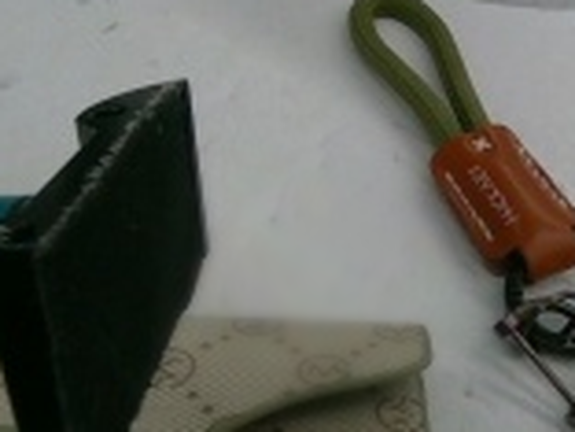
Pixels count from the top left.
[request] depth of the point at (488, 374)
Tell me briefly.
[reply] Depth: 0.16 meters.
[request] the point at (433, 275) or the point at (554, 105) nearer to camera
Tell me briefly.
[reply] The point at (433, 275), it seems.
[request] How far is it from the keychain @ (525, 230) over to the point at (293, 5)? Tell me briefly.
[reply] Somewhere around 0.11 meters.
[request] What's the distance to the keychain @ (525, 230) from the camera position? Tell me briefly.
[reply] Close to 0.16 meters.
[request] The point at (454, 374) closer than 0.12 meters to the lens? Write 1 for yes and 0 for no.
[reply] 0
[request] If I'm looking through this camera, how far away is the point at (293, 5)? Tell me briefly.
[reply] Depth: 0.23 meters.
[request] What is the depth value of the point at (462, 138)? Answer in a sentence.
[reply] That's 0.18 meters.
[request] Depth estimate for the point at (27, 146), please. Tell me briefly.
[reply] 0.20 meters or so.
